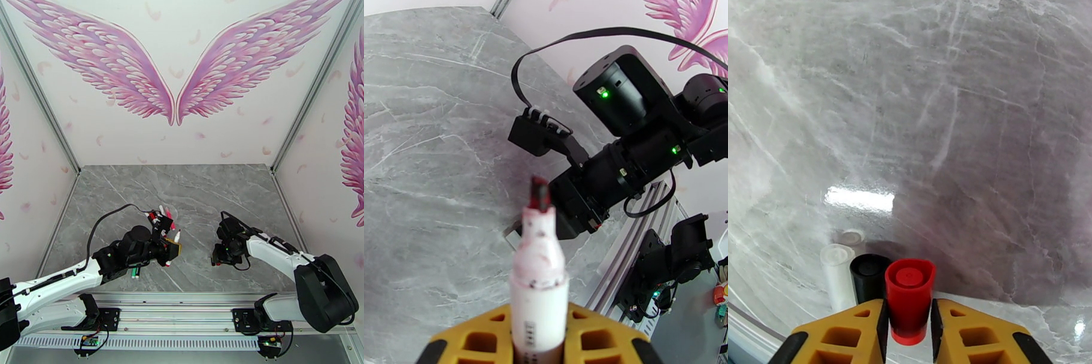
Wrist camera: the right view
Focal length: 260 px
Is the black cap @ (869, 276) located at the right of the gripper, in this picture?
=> No
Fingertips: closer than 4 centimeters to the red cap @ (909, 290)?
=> Yes
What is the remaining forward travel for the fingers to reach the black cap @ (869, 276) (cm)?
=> Still 0.7 centimeters.
